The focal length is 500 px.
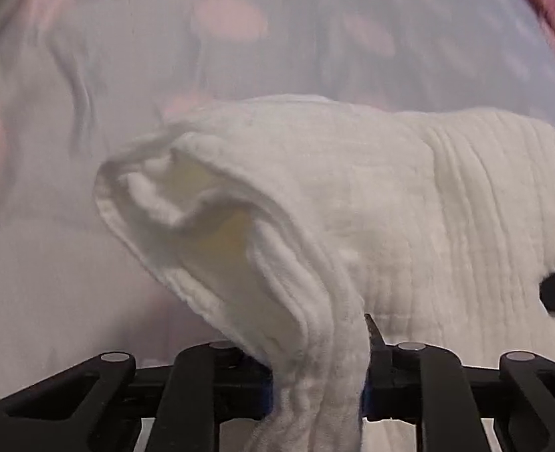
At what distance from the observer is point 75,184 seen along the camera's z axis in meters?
0.273

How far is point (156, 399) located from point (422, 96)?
1.644ft

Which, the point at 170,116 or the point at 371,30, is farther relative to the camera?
the point at 371,30

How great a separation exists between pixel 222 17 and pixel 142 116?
6.28 inches

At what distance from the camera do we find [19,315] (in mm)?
222

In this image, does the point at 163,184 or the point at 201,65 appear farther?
the point at 201,65

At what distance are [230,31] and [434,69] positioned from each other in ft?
0.949

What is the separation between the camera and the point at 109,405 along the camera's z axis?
8.1cm

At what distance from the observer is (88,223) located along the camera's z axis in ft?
0.873

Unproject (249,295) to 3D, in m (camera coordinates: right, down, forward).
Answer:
(-0.006, 0.014, 0.101)

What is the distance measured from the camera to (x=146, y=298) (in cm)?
26.0

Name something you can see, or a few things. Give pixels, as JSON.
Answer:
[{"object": "white crinkled cloth", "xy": [452, 201]}]

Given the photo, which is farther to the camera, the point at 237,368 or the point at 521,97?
the point at 521,97

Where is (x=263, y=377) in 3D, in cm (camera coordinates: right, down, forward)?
(-0.3, 2.9, 9.5)

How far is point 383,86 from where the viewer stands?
0.494 m

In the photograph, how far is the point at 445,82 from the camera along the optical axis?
0.579m

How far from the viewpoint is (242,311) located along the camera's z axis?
0.334ft

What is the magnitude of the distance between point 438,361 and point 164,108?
0.286m
